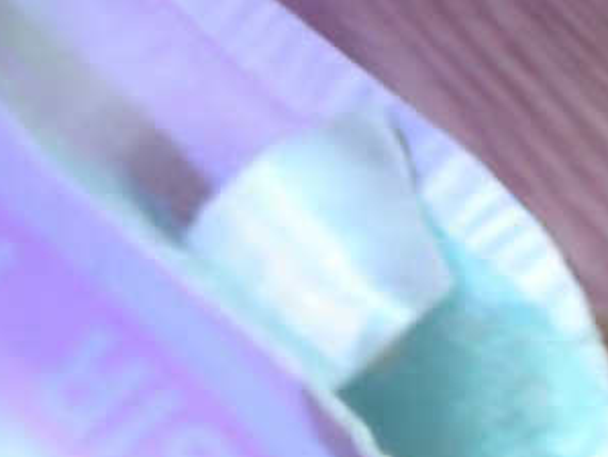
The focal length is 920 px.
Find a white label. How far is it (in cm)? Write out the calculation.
Pixel: (325, 245)
Opposite edges: (261, 305), (412, 173)
Span in the image = √((412 - 261)² + (305 - 173)²) = 201 px
Actual span ≈ 3.5 cm
Depth = focal length · actual span / span in the image = 920 · 3.5 / 201 = 16.0 cm
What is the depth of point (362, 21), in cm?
17.0
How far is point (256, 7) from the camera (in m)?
0.17
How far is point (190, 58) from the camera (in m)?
0.16
